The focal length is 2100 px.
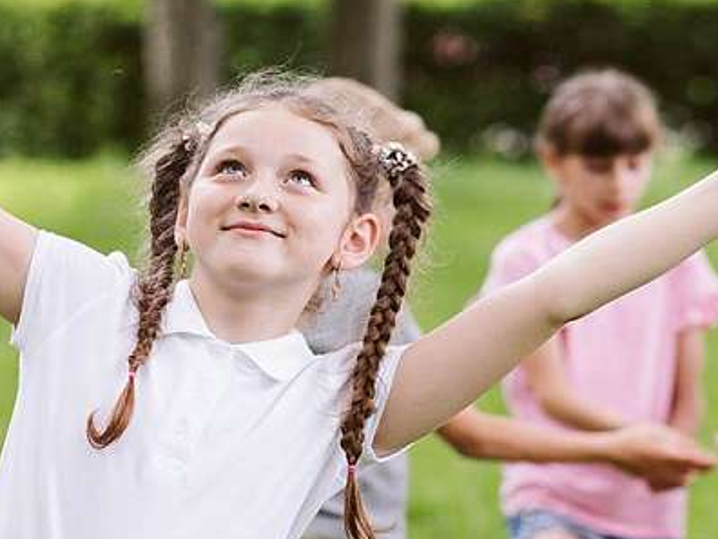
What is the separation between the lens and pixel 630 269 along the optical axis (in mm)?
2548

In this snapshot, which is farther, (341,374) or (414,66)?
(414,66)

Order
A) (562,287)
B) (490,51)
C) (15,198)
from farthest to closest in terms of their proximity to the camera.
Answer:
(490,51) → (15,198) → (562,287)

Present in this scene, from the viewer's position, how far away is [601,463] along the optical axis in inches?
148

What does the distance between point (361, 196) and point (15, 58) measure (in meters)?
19.5

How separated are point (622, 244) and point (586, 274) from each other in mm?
57

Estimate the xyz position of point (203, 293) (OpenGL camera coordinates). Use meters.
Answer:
(-0.20, -0.03, -2.70)

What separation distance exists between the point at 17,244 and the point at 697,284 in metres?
2.36

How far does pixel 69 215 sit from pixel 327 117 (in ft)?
41.5

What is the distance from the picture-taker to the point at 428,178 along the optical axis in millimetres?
2986

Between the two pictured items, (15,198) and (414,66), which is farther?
(414,66)

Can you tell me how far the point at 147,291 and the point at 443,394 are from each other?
0.40m

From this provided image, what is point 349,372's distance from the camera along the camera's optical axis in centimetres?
272

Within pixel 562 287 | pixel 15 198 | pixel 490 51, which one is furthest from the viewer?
pixel 490 51

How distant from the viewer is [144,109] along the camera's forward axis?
67.6 feet

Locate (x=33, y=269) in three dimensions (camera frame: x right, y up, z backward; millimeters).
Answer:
(-408, 0, -2632)

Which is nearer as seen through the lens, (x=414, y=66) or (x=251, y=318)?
(x=251, y=318)

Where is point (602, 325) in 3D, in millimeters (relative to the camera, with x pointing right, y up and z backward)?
(535, -124, -4635)

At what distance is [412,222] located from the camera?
2.85 m

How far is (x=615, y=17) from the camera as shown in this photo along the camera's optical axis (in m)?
21.6

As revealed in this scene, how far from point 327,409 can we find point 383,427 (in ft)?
0.25

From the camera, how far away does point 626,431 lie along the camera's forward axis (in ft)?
12.3

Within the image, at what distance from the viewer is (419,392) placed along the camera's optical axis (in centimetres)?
268
